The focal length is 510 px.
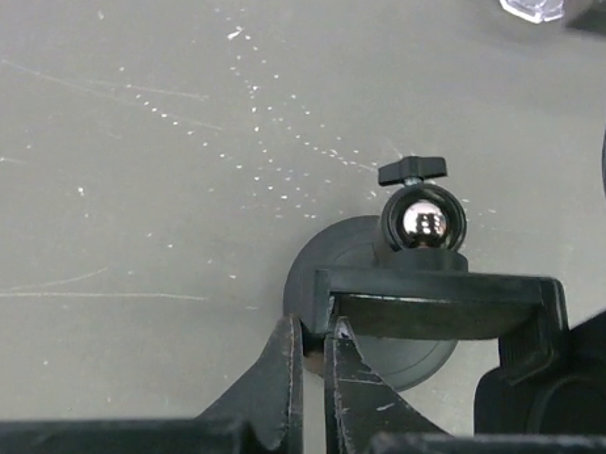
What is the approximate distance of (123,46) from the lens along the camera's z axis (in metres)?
0.397

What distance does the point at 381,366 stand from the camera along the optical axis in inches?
11.97

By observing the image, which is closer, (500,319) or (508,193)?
(500,319)

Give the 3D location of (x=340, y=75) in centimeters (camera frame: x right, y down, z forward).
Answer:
(2.7, -11.0, 38.1)

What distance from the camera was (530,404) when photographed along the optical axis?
0.138 metres

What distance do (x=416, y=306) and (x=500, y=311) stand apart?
24 millimetres

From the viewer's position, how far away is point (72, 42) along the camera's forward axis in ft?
1.315

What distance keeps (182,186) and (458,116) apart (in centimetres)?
20.0

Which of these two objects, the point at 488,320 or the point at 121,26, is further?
the point at 121,26

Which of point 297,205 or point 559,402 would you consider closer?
point 559,402

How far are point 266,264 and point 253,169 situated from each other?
0.068 m

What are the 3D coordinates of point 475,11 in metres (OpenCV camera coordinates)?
(0.130, -0.162, 0.392)

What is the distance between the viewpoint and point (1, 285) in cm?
34.4

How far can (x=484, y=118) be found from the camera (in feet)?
1.196

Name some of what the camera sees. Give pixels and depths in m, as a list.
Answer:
- phone stand [413,298]: 0.142 m

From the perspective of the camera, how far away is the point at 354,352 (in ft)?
0.361

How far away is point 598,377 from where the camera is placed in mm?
116

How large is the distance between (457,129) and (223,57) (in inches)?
7.04
